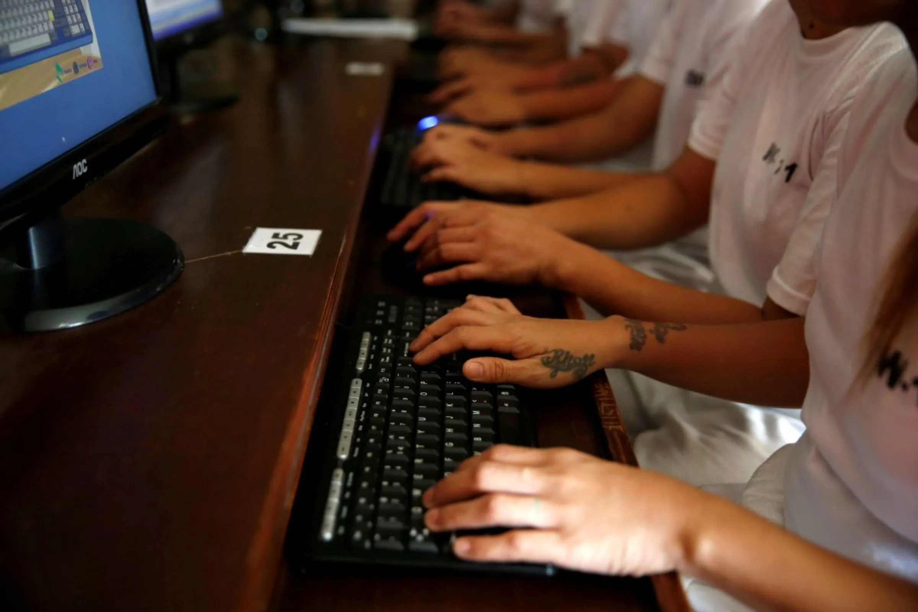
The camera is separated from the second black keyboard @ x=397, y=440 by 105.2 centimetres.
